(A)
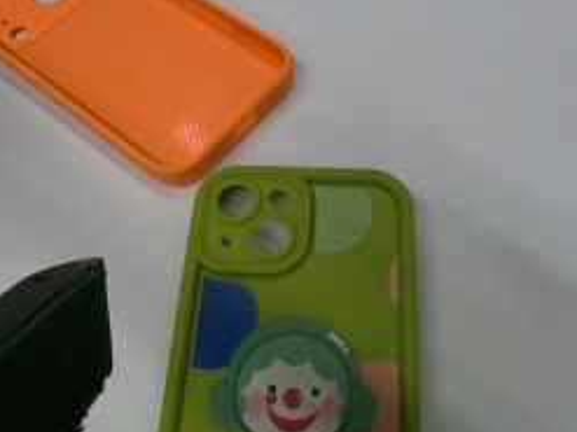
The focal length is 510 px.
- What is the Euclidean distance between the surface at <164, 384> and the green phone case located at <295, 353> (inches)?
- 1.8 inches
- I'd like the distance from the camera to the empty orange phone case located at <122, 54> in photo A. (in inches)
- 8.5 inches
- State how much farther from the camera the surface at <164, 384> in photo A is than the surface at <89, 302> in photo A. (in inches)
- 3.2 inches
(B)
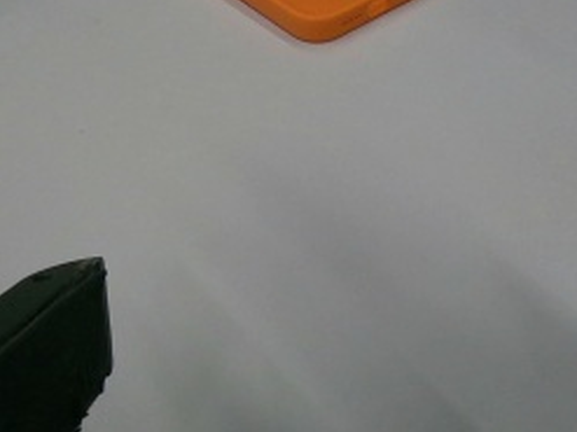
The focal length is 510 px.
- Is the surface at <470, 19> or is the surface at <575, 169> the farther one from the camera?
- the surface at <470, 19>
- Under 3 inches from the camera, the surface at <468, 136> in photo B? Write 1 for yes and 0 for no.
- 0
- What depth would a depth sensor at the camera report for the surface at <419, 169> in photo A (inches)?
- 7.2 inches
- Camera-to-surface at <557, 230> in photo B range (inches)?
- 6.0 inches
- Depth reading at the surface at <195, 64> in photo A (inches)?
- 8.3 inches
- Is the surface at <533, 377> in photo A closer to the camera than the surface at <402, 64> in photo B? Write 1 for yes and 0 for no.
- 1
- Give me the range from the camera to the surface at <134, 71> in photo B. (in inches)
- 8.3 inches
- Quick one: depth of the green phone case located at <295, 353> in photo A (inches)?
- 5.8 inches
